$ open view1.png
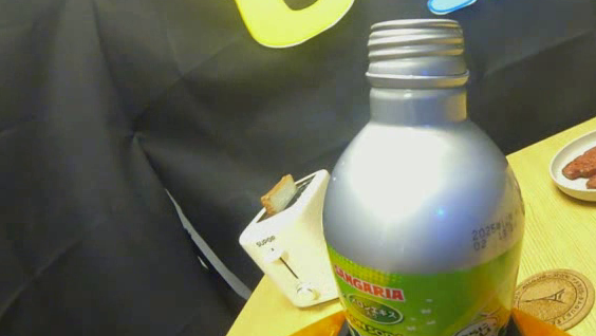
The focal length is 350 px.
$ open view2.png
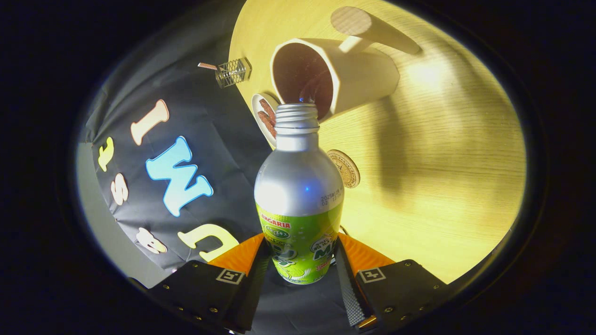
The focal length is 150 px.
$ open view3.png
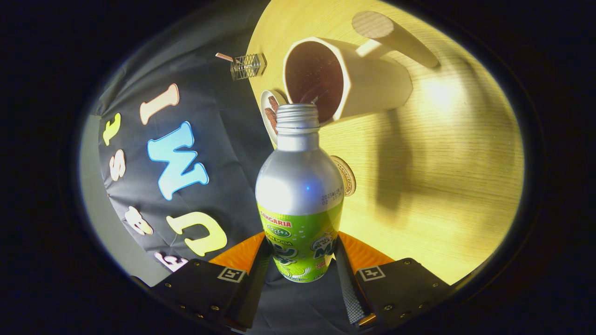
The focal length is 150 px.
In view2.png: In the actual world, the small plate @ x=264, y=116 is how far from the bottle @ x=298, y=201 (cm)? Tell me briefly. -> Approximately 44.7cm.
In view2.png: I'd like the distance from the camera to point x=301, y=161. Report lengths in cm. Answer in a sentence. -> Its depth is about 8.7cm.
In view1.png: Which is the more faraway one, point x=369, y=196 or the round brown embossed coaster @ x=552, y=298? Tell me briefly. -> Probably the round brown embossed coaster @ x=552, y=298.
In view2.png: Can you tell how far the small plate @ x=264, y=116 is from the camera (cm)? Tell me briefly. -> Looks like 46.1cm.
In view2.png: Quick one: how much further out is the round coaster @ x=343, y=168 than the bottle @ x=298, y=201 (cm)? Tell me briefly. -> Close to 23.7cm.
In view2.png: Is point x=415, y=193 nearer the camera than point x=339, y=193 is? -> No
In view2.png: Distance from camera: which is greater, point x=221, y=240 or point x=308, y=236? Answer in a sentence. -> Point x=221, y=240, it's more distant.
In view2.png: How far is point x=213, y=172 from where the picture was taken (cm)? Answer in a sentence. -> The camera is 65.5cm from point x=213, y=172.
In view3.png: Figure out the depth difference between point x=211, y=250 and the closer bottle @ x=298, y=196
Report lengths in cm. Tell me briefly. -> 54.7cm.
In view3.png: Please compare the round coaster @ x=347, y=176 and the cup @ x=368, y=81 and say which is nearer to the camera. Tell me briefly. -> The cup, it seems.
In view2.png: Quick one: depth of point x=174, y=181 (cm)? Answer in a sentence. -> It's 58.7cm away.
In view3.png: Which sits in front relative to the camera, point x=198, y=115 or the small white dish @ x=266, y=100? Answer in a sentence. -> The small white dish @ x=266, y=100 sits closer.
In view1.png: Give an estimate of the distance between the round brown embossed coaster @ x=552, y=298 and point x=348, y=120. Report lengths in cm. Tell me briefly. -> About 58.0cm, straight-line.
